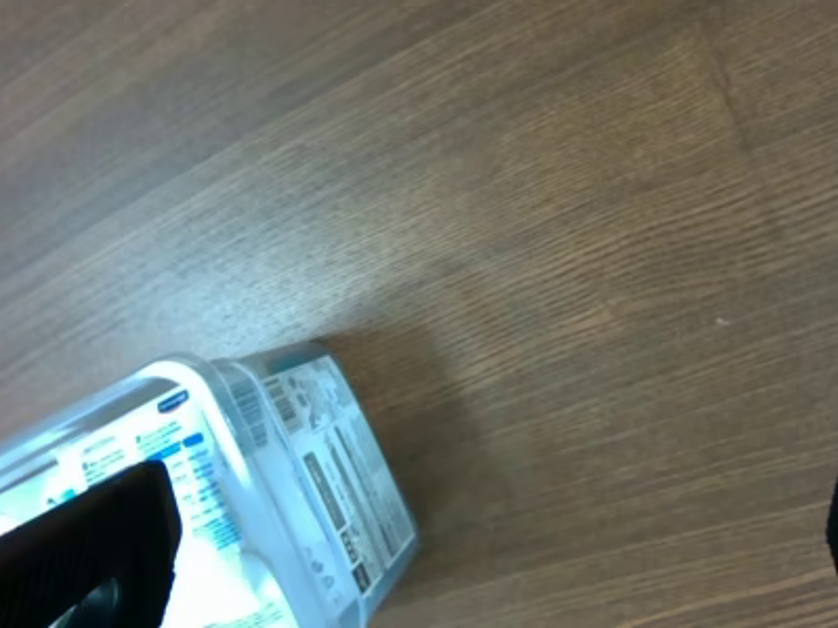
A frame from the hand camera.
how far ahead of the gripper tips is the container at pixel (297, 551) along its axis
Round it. The container at pixel (297, 551): 10 cm.
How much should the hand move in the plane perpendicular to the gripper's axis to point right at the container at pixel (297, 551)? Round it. 8 cm to the left and 12 cm down, roughly.
